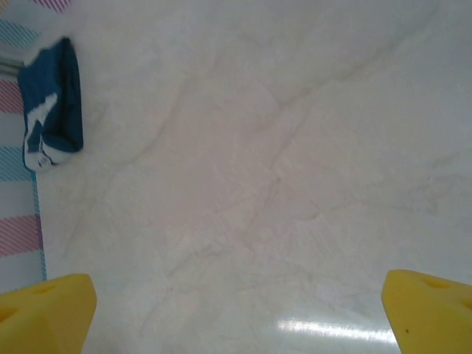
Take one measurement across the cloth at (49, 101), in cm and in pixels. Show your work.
Physical span ≈ 22.6 cm
Edge pixels: (46, 49), (54, 165)
Span in pixels = √((54 − 46)² + (165 − 49)²) = 116 px
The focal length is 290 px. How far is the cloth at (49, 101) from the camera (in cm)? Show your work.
Depth = focal length × physical span / span in pixels = 290 × 22.6 / 116 = 56.5 cm
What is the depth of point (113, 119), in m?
0.49
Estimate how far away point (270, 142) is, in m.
0.32
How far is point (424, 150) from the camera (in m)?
0.24
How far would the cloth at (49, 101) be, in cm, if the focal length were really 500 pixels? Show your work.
Depth = focal length × physical span / span in pixels = 500 × 22.6 / 116 = 97.4 cm
